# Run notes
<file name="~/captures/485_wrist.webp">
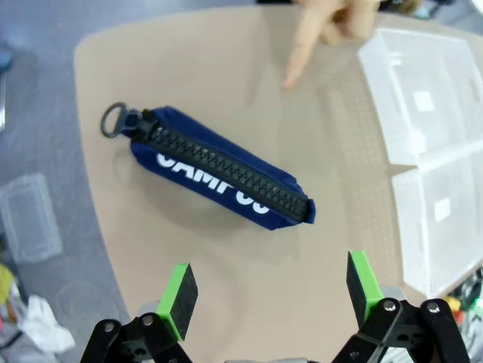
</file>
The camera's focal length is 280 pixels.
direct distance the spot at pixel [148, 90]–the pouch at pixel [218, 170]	0.167m.
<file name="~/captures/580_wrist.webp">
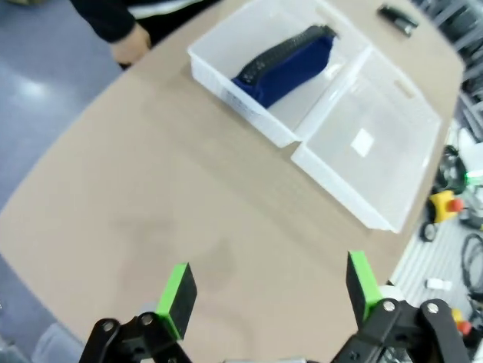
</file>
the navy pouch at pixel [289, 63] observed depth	0.408m.
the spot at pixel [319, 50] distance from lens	0.436m.
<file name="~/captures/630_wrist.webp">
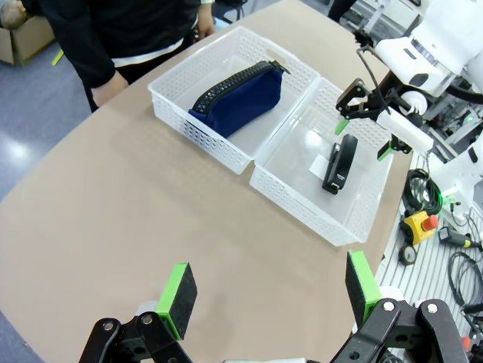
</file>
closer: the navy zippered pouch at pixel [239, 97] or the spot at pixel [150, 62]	The navy zippered pouch at pixel [239, 97].
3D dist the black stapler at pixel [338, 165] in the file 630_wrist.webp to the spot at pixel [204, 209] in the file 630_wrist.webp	0.258m.
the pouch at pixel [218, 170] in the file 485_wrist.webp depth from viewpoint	0.259m.
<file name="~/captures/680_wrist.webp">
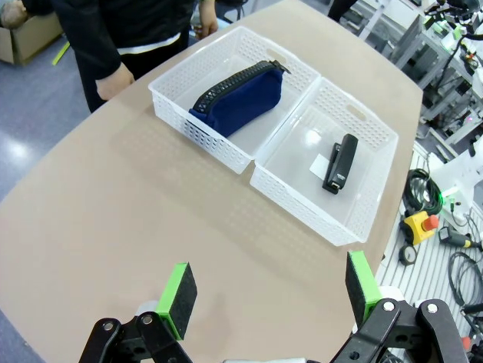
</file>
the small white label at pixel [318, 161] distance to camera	0.536m.
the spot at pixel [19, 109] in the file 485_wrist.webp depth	1.071m.
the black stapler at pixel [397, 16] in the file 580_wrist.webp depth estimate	0.572m.
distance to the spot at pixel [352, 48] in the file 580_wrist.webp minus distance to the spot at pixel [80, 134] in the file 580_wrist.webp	0.104m.
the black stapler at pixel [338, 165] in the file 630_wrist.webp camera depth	0.495m.
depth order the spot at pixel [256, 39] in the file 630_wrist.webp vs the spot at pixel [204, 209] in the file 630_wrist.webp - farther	The spot at pixel [256, 39] in the file 630_wrist.webp.
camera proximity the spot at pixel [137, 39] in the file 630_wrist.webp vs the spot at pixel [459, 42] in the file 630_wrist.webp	The spot at pixel [459, 42] in the file 630_wrist.webp.
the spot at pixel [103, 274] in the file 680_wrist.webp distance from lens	0.351m.
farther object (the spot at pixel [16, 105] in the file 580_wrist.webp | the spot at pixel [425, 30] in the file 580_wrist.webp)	The spot at pixel [16, 105] in the file 580_wrist.webp.
